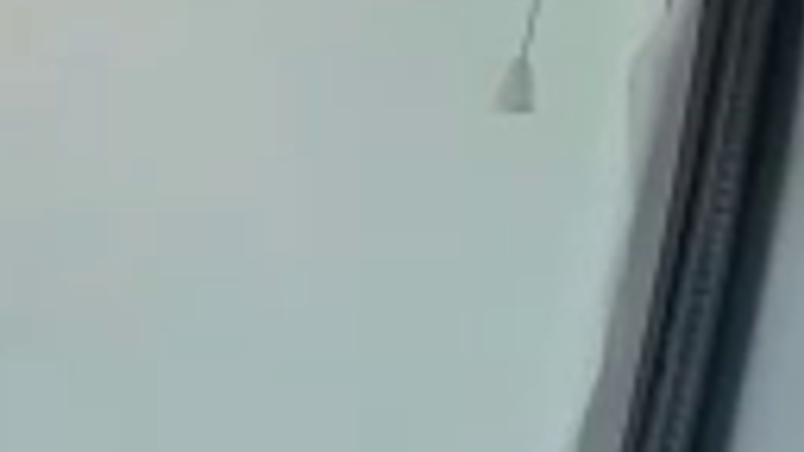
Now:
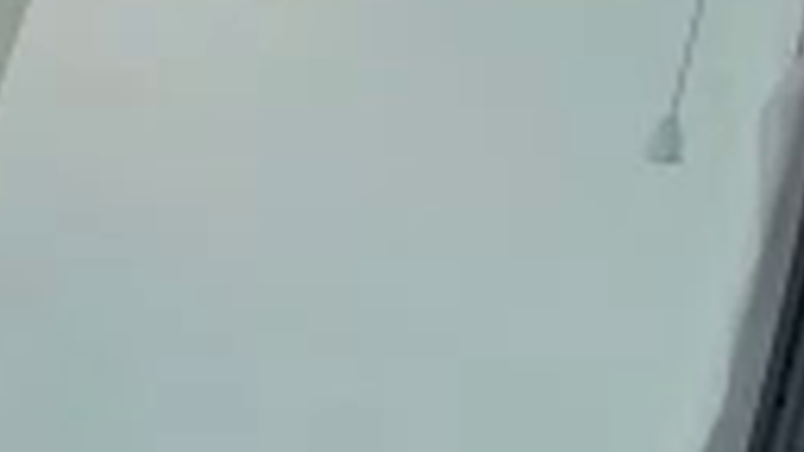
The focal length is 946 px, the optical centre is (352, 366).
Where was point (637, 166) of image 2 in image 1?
[482, 116]
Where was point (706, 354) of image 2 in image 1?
[580, 325]
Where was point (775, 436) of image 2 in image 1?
[656, 407]
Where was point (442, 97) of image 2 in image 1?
[267, 50]
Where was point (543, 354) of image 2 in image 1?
[397, 329]
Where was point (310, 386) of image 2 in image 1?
[126, 371]
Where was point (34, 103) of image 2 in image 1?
out of view
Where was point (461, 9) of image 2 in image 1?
out of view
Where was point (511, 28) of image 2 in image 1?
out of view
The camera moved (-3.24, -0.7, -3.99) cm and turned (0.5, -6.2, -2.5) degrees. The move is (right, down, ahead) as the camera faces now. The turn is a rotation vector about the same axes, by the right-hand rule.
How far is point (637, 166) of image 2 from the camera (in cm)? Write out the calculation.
In image 1: (482, 116)
Lens distortion: too large to triangulate
Depth by eye: about 62.2 cm
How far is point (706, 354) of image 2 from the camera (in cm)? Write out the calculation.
In image 1: (580, 325)
Lens distortion: too large to triangulate
Depth by eye: about 75.6 cm
